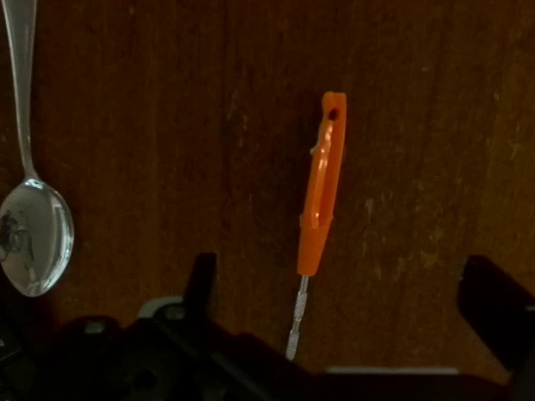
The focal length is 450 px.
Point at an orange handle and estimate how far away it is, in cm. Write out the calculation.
Position in the image: (329, 148)
Endpoints: (307, 275), (337, 93)
Size in pixels = sqrt((337 - 307)**2 + (275 - 93)**2) = 184 px
Real size ~ 10.4 cm
Depth = focal length * real size / size in pixels = 450 * 10.4 / 184 = 25.4 cm
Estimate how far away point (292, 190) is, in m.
0.262
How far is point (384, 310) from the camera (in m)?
0.281
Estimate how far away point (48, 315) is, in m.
0.282
